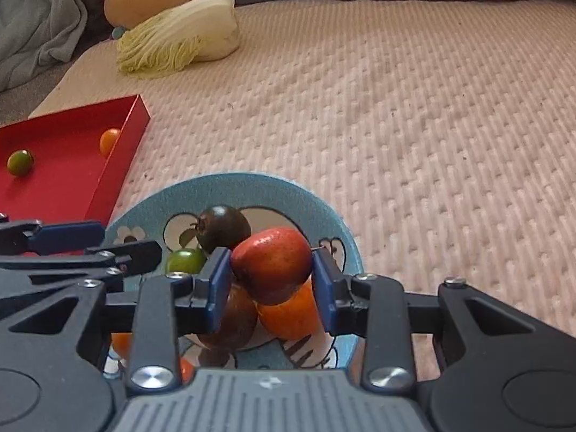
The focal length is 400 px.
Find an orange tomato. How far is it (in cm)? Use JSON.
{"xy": [292, 320], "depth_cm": 20.9}
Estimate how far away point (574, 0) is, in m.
0.425
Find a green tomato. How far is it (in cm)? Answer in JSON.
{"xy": [184, 260], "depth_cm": 25.6}
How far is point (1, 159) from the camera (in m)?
0.460
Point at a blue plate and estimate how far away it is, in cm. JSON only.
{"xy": [271, 202], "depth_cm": 28.6}
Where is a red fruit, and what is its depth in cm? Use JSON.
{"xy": [273, 262], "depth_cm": 13.2}
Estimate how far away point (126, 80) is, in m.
0.523
